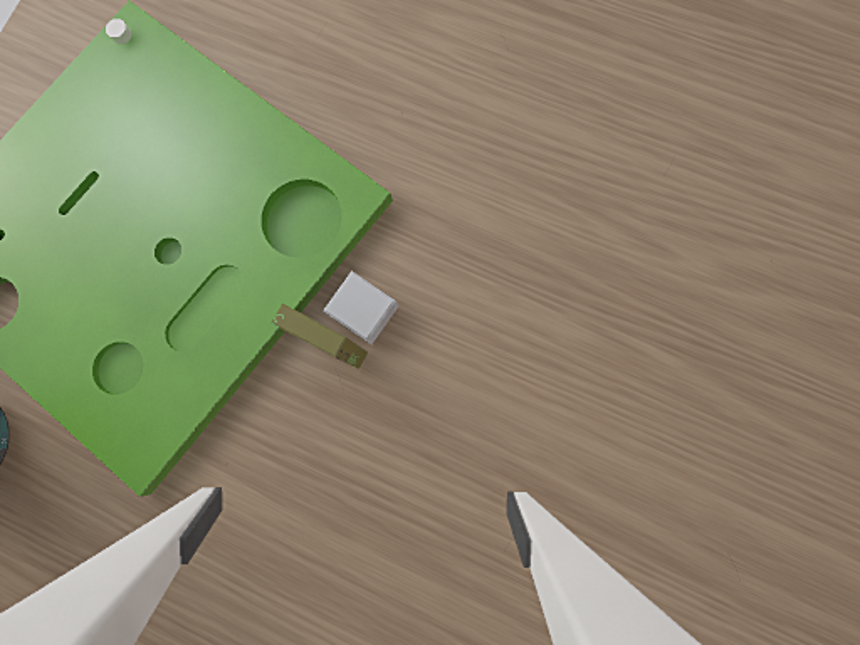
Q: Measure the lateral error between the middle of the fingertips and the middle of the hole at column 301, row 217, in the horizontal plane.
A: 144mm
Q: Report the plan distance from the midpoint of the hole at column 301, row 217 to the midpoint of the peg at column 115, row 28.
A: 160mm
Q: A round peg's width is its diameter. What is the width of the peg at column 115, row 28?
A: 12mm
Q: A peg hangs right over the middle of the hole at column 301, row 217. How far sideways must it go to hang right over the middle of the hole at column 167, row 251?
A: 75mm
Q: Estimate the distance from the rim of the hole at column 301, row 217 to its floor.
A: 9mm
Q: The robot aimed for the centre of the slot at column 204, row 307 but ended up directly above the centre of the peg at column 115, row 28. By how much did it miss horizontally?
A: 175mm
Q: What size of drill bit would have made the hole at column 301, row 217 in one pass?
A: 45mm
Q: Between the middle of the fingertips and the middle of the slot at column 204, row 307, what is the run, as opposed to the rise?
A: 138mm
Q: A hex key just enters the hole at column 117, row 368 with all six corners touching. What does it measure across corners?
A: 28mm
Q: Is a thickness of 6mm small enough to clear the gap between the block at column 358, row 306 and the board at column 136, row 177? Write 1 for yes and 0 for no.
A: 1
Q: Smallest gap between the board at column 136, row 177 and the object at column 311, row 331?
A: 10mm
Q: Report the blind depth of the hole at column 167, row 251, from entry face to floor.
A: 7mm
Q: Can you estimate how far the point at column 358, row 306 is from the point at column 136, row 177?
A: 149mm
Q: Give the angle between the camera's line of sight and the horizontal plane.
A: 80 degrees
